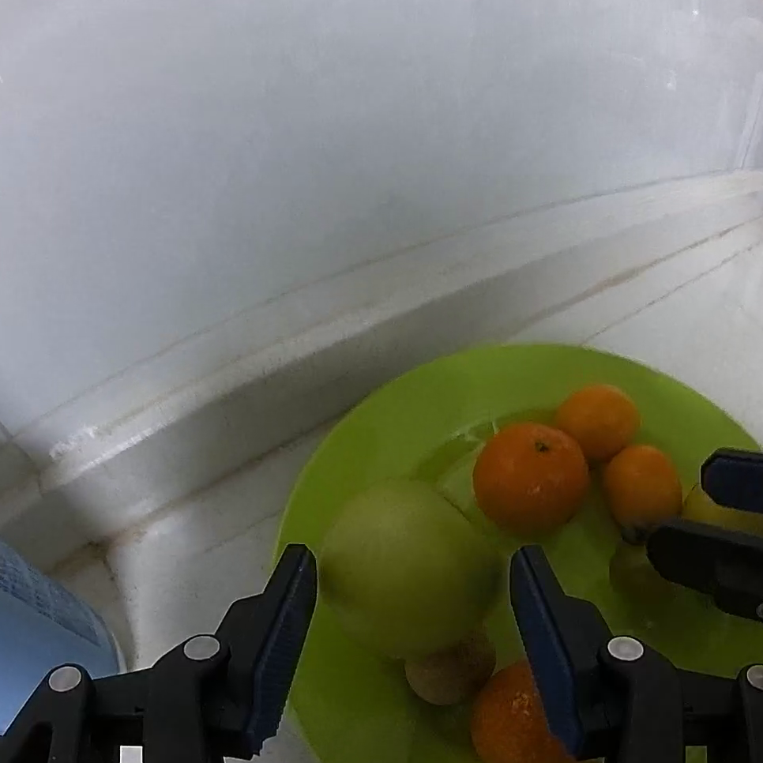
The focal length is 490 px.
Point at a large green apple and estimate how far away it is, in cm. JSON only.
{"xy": [407, 575], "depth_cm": 9.9}
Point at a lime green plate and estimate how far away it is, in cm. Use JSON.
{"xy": [403, 757], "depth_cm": 12.1}
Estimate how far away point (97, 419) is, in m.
0.157
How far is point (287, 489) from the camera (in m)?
0.200
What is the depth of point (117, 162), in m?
0.106
